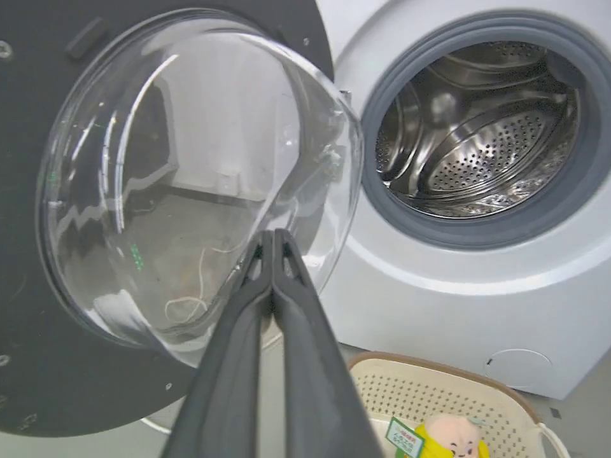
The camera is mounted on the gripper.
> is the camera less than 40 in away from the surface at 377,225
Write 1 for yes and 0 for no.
1
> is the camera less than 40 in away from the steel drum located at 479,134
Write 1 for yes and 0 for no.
1
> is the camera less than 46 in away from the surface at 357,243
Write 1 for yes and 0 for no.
1
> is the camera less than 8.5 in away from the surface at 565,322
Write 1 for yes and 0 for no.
0
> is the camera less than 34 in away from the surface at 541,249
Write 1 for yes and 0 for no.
1
